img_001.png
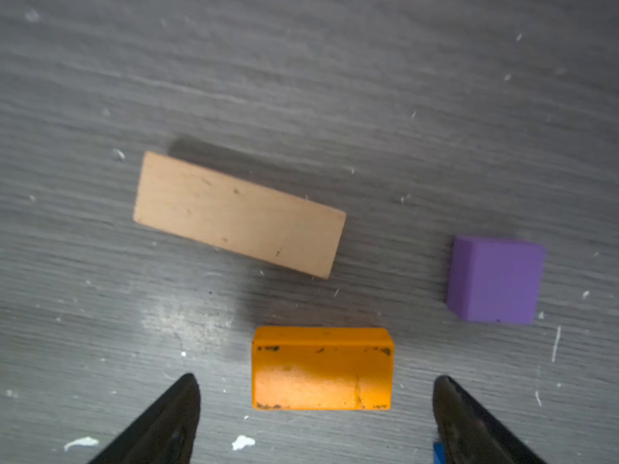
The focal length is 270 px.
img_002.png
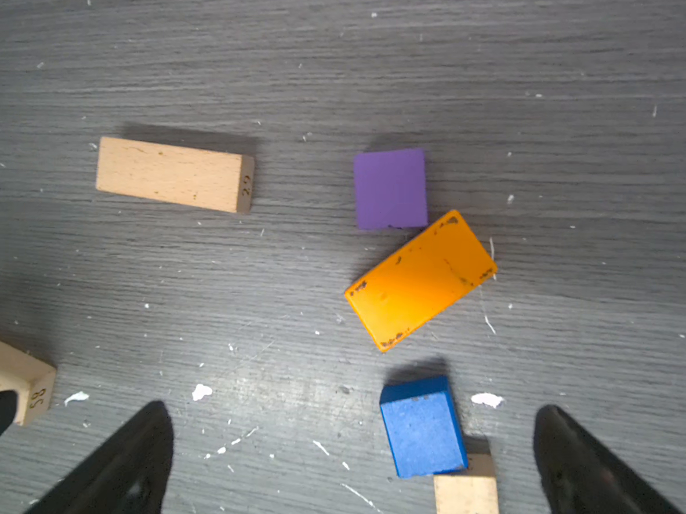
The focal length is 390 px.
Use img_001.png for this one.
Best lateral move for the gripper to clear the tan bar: right.
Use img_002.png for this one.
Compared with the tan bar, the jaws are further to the left in the image.
